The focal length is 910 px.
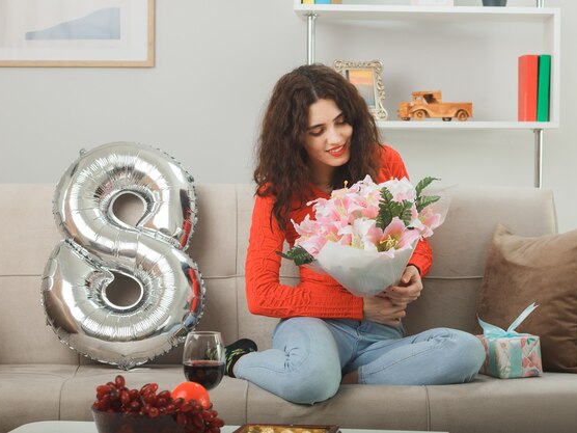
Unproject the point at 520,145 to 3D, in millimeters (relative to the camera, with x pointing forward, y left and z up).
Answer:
(3748, -957, 291)

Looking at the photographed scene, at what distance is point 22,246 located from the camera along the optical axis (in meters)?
2.68

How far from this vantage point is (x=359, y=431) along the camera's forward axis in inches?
61.8

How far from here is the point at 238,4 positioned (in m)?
3.77

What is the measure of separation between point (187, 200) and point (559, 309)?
1.07 meters

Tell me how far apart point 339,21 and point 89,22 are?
3.40 feet

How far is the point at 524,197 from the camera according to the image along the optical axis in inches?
106

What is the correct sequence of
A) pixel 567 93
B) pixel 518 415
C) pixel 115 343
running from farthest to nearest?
pixel 567 93 → pixel 115 343 → pixel 518 415

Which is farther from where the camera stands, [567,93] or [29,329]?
[567,93]

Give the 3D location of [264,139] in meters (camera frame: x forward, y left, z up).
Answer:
(2.58, 0.07, 0.22)

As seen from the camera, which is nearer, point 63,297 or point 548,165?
point 63,297

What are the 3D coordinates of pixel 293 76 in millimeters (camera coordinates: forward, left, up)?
(2529, -13, 389)

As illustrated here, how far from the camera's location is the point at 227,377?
7.51 ft

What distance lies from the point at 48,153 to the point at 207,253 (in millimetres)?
1445

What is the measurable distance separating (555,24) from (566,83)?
0.32m

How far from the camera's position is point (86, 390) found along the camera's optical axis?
218 centimetres

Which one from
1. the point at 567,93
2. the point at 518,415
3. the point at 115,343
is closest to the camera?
the point at 518,415

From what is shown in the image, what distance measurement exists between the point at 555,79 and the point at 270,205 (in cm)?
155

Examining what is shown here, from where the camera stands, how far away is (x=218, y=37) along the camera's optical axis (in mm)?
3784

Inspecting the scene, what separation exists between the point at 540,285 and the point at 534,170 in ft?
4.48

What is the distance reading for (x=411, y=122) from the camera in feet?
11.5

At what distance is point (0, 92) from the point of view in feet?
12.6

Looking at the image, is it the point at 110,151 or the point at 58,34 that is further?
the point at 58,34
